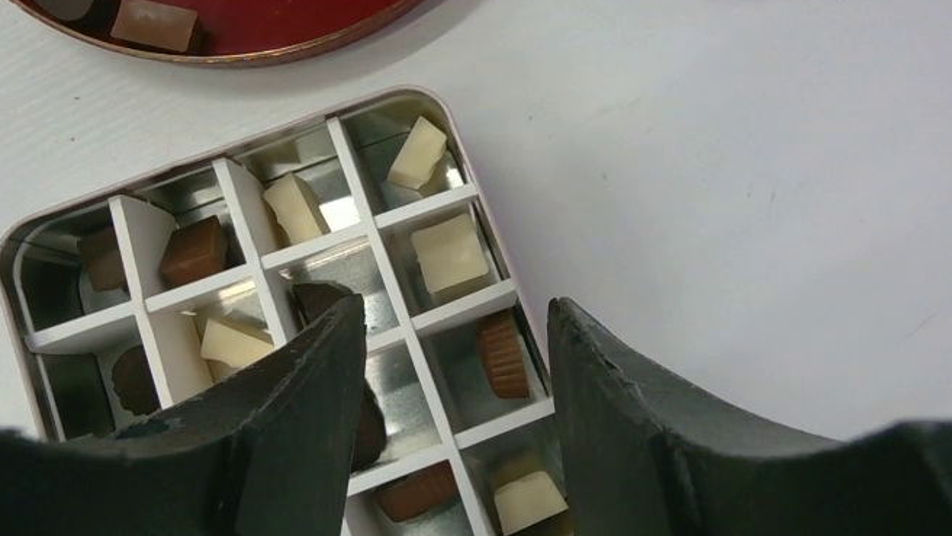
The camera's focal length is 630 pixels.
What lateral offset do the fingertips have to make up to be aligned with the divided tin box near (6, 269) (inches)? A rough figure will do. left: 7 inches
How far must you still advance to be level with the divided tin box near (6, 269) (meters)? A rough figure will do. 0.06 meters
